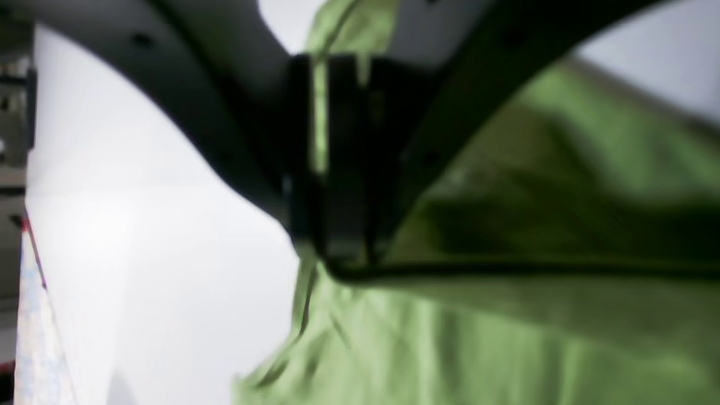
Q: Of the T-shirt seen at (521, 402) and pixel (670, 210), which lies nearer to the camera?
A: pixel (670, 210)
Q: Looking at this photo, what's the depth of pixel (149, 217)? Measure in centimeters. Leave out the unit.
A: 44.1
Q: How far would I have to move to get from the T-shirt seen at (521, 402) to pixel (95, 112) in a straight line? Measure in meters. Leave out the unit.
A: 0.568
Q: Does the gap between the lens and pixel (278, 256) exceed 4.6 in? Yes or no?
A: Yes
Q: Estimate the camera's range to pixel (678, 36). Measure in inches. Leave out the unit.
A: 5.1
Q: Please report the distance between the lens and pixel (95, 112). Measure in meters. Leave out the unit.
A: 0.563
